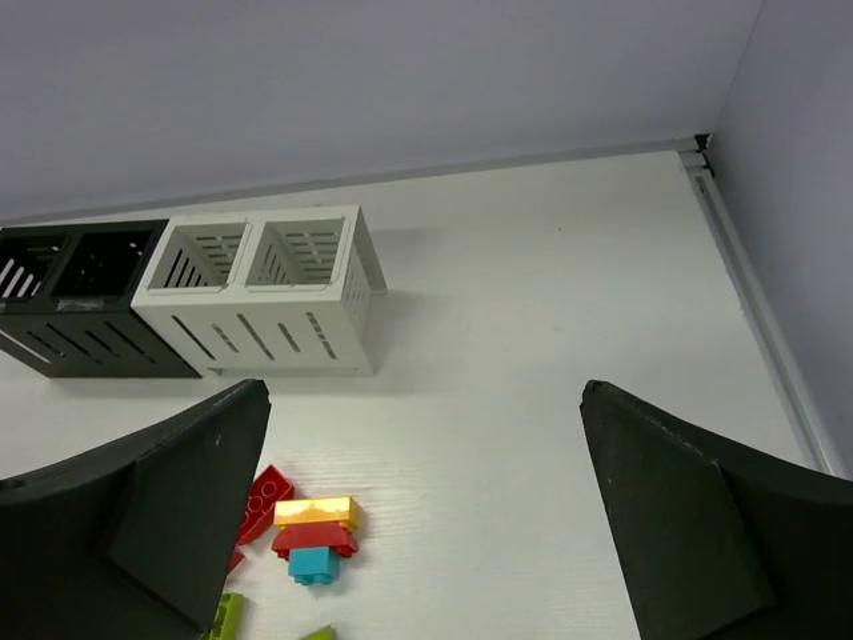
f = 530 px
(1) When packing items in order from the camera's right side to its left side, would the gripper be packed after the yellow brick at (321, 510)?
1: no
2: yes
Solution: 1
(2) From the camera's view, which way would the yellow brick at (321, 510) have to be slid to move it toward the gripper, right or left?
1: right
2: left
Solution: 1
